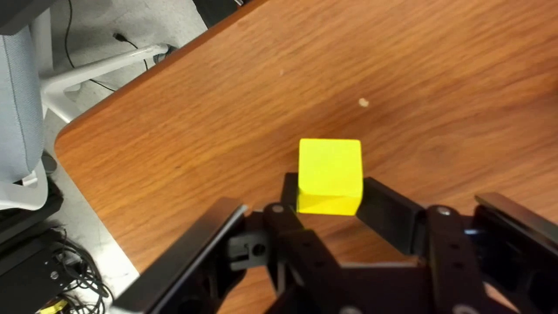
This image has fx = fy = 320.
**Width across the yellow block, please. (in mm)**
29 mm

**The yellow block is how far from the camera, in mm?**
149 mm

